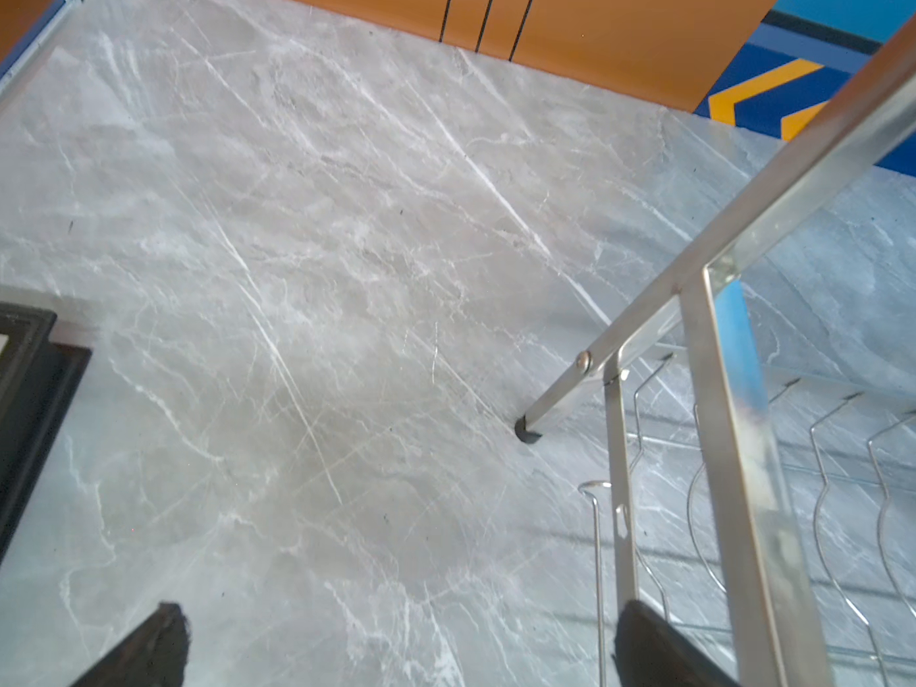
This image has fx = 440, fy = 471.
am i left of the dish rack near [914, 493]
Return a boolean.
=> True
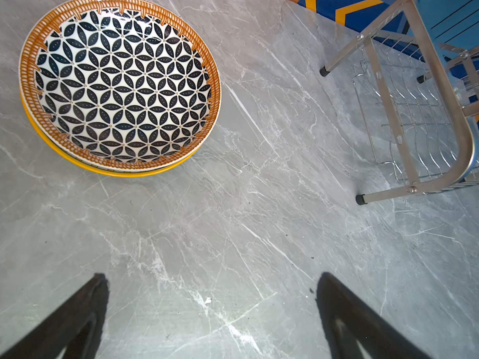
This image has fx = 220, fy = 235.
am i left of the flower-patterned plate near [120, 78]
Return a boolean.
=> False
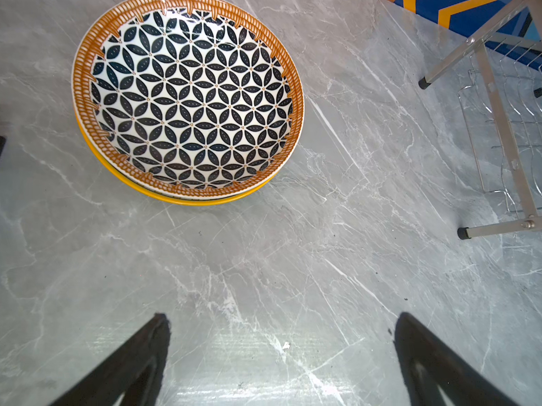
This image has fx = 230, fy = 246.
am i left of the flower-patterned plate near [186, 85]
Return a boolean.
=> False
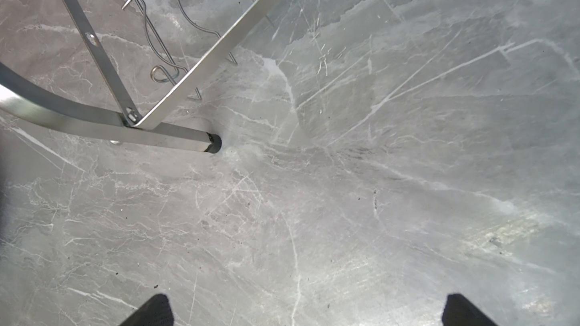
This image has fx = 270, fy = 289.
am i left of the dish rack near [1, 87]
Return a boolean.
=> False
